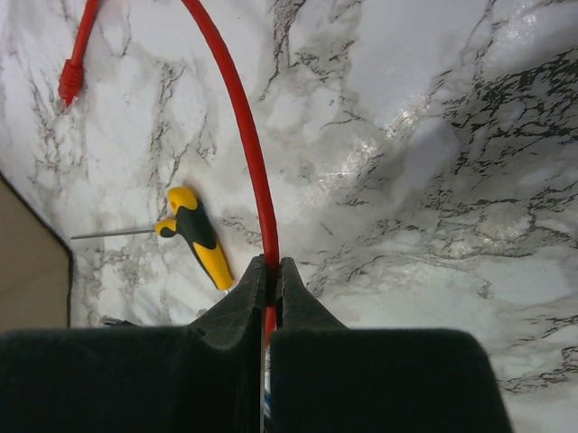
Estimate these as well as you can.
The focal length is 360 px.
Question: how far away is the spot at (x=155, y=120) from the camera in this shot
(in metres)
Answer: 0.226 m

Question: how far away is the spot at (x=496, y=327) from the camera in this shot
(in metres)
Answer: 0.158 m

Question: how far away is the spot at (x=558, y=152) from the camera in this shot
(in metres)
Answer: 0.116 m

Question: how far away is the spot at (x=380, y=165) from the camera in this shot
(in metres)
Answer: 0.154 m

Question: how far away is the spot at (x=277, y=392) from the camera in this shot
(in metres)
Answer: 0.030 m

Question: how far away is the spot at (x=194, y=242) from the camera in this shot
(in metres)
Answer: 0.235 m

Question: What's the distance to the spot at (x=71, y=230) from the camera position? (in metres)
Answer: 0.392 m

